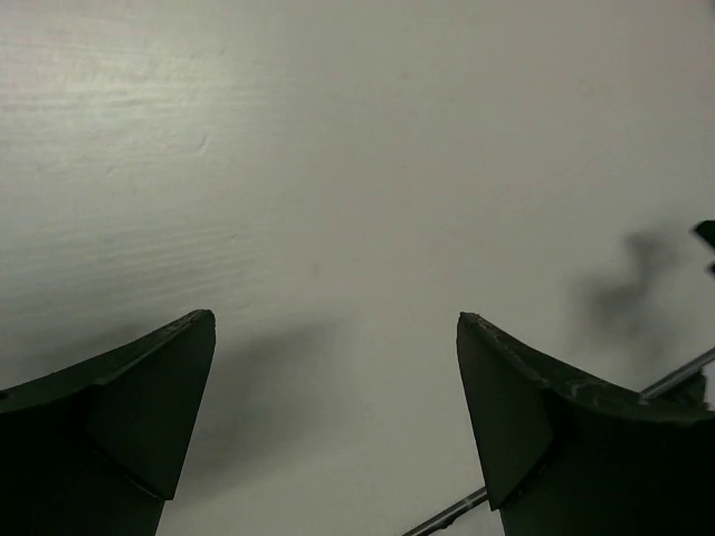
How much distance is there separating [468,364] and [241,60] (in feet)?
0.540

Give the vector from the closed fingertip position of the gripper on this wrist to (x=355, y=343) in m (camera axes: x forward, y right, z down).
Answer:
(0.109, 0.009, 0.025)

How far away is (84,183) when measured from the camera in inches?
6.89

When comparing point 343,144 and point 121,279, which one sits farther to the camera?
point 343,144

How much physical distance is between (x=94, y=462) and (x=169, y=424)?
3.3 centimetres

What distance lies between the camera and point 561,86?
317mm

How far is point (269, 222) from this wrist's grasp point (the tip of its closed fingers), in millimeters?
88

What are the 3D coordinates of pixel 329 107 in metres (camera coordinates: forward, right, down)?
(0.225, -0.010, -0.085)

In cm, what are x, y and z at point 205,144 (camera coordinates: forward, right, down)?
(19.7, -6.5, -5.7)

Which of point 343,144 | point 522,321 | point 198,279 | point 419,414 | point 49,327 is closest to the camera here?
point 49,327

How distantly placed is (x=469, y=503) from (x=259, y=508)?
0.179 metres

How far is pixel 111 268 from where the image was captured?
0.185 m

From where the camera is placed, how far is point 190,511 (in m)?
0.221

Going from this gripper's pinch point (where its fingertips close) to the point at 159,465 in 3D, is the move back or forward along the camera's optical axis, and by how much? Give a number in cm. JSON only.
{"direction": "back", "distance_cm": 4.1}

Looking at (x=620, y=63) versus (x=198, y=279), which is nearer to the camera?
(x=198, y=279)

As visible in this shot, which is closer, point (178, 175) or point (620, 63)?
point (178, 175)

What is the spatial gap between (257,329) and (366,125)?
0.406ft

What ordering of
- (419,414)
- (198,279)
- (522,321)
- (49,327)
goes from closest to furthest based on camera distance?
(49,327) → (198,279) → (419,414) → (522,321)

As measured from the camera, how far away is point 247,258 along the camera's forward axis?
216 millimetres

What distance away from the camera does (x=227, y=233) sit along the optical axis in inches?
8.20

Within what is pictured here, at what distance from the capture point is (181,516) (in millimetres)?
219

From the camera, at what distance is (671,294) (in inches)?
18.32

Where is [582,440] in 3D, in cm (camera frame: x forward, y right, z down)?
(6.8, 3.7, 2.6)

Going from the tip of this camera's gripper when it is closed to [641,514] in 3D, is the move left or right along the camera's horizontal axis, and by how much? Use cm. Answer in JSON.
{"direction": "right", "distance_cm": 4.5}

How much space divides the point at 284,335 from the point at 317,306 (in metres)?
0.024

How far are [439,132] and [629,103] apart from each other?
216 mm

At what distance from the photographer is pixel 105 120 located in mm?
175
